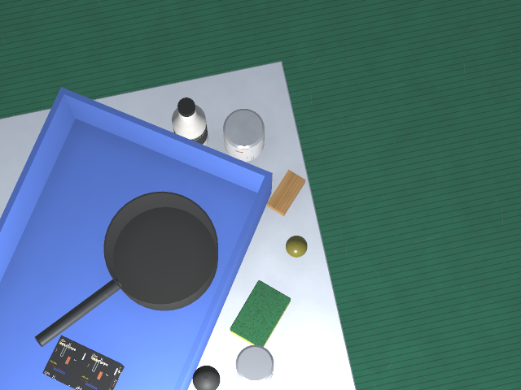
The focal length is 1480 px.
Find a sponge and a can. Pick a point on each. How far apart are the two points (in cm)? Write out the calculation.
Sponge: pixel (260, 314), depth ~ 263.7 cm
Can: pixel (243, 134), depth ~ 262.3 cm
Difference in the image plane ~ 32.4 cm
Depth difference = 263.7 - 262.3 = 1.4 cm
Total distance = sqrt(difference in the image plane**2 + depth difference**2) = sqrt(32.4**2 + 1.4**2) = 32.4 cm
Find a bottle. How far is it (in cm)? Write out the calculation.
Location: (190, 121)
Opposite edges: (173, 112), (206, 125)
Size in pixels = sqrt((206 - 173)**2 + (125 - 112)**2) = 35 px
Actual size ~ 6.2 cm
Depth = focal length * actual size / size in pixels = 1480 * 6.2 / 35 = 262.2 cm
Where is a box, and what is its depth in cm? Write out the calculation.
Location: (82, 366)
Opposite edges: (52, 354), (115, 384)
Size in pixels = sqrt((115 - 52)**2 + (384 - 354)**2) = 70 px
Actual size ~ 12.3 cm
Depth = focal length * actual size / size in pixels = 1480 * 12.3 / 70 = 260.1 cm
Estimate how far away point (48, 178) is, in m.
2.715
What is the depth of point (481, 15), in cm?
362.6
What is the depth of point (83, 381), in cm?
257.8
